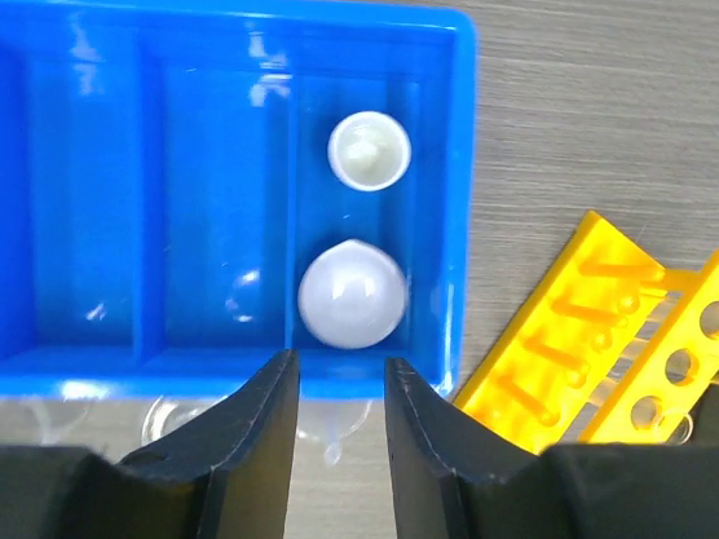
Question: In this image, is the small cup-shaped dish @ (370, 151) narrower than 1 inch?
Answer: No.

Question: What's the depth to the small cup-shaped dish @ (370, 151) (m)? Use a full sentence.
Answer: Seen from the camera, the small cup-shaped dish @ (370, 151) lies at a depth of 0.300 metres.

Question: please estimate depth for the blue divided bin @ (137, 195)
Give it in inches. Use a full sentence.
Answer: The z-distance from the camera to the blue divided bin @ (137, 195) is 10.8 inches.

